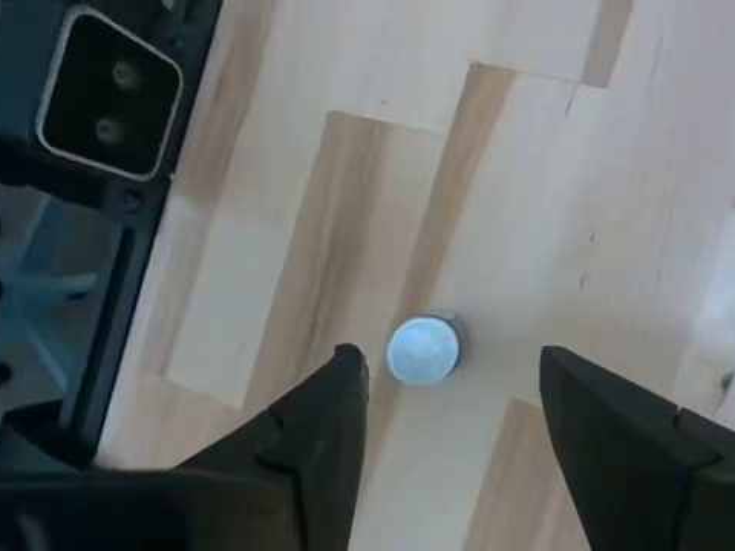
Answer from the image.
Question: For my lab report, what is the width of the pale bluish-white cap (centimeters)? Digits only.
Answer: 2

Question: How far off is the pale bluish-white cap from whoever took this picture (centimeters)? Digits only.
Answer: 13

